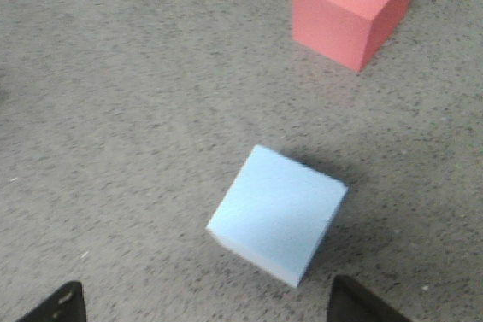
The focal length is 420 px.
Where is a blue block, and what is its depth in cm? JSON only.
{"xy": [276, 211], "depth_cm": 24.2}
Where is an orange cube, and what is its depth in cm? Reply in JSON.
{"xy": [347, 30], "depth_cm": 29.0}
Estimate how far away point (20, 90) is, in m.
0.380
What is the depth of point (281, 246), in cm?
23.6
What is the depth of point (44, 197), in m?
0.343
